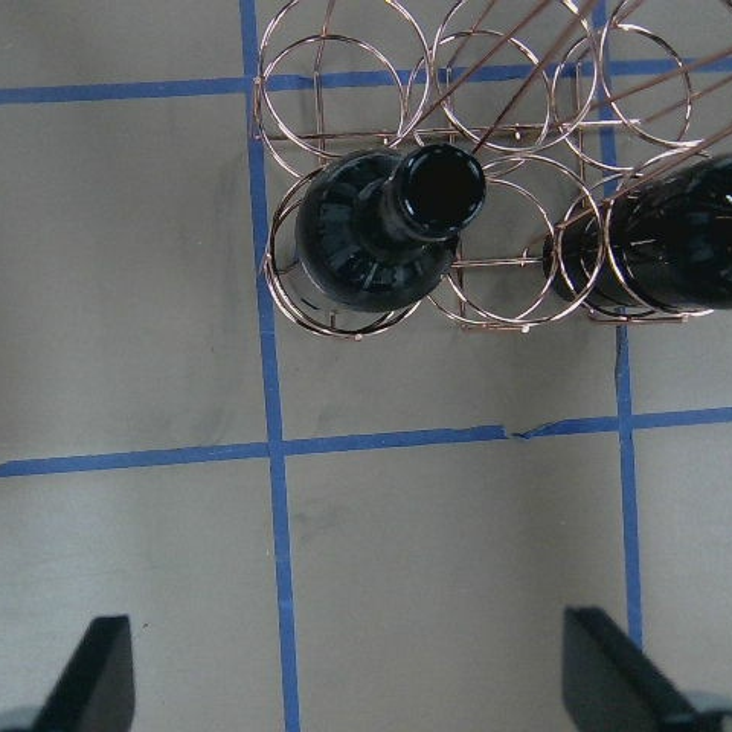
Query: 0.5m forward along the gripper axis — would that still leave it short of the basket at (517, 90)? Format: JSON
Result: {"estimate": false}
Query: Move the jaws to point at the basket at (517, 90): how far each way, in meters? Format: JSON Use signs: + is right and up.
Result: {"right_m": 0.139, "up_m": 0.213}
